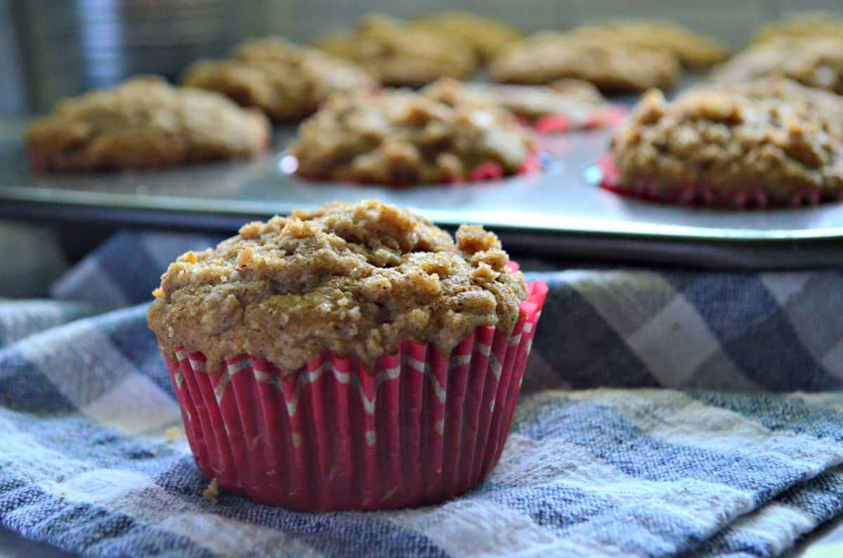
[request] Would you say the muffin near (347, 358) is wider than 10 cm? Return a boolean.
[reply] false
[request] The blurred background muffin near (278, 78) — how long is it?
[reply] 6.8 cm
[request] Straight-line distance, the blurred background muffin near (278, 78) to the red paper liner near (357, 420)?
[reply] 28.3 cm
